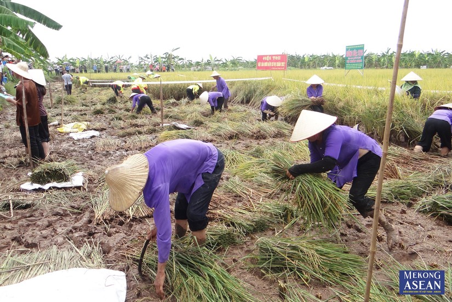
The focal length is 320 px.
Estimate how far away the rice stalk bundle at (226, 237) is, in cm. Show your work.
Opposite edges: (206, 238), (243, 238)
True span ≈ 30.7 cm
Span in pixels = 243 − 206 = 37 px
Depth = focal length × true span ÷ span in pixels = 320 × 30.7 ÷ 37 = 265.5 cm
